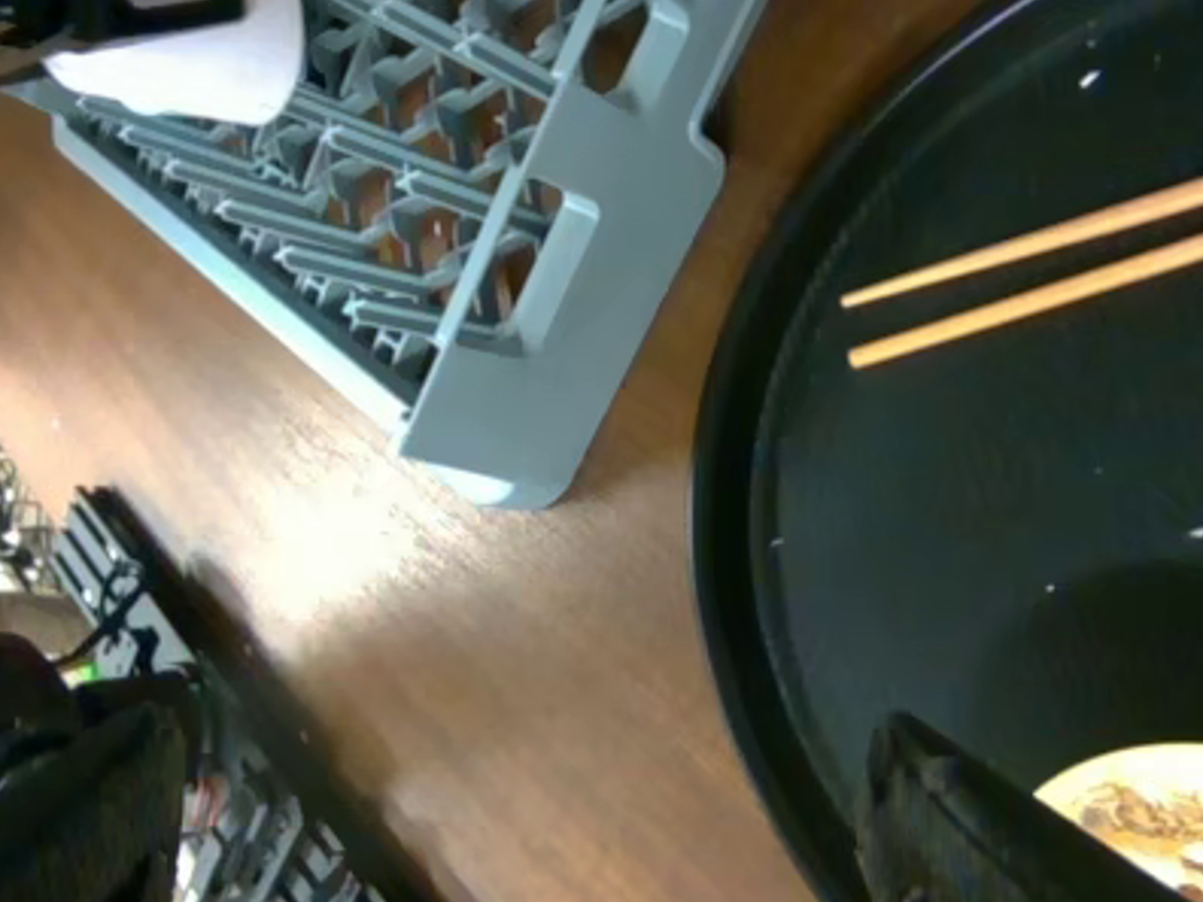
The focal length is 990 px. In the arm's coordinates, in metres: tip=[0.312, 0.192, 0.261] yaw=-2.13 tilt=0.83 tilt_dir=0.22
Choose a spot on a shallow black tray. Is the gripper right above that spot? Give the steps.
Shallow black tray: pixel (970, 551)
Where the gripper would land: (1046, 600)
Offset right in the image ≈ -0.021 m
Offset up in the image ≈ 0.015 m
Image right, in the arm's axes = (cos(yaw), sin(yaw)) = (cos(-2.13), sin(-2.13)) = (-0.531, -0.848)
Image up, in the arm's axes = (-sin(yaw), cos(yaw)) = (0.848, -0.531)
Move = offset right × image right + offset up × image up = -0.021 × (-0.531, -0.848) + 0.015 × (0.848, -0.531) = (0.024, 0.010) m
Target = tip + move = (0.312, 0.192) + (0.024, 0.010) = (0.336, 0.202) m
Length of the move = √(0.024² + 0.010²) = 0.026 m
Lined up (within 0.02 m)? 0.026 ≥ 0.02, so no
